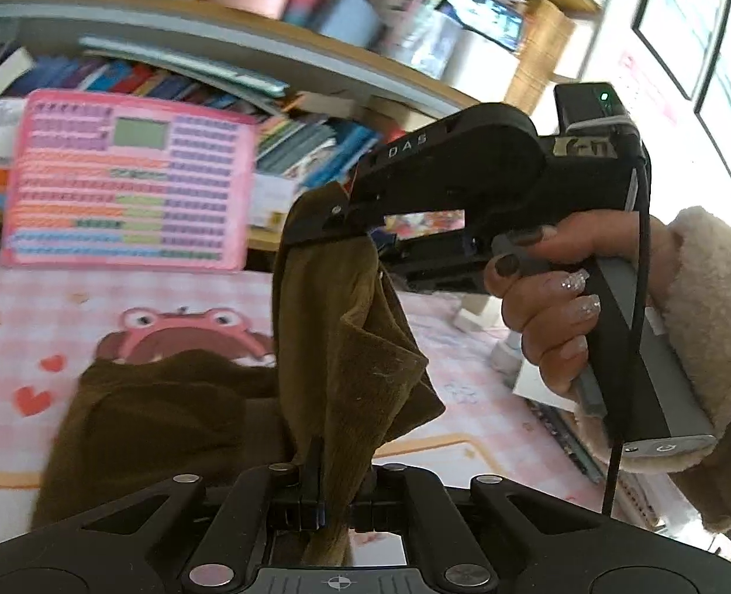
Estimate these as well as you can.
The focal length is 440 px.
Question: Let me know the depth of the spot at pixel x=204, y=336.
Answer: The spot at pixel x=204, y=336 sits about 41.8 cm away.

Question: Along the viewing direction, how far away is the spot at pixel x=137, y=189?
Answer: It's roughly 46.4 cm from the lens.

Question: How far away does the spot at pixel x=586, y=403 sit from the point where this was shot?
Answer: Somewhere near 15.1 cm.

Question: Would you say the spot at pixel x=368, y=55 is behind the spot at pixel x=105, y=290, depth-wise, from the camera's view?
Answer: yes

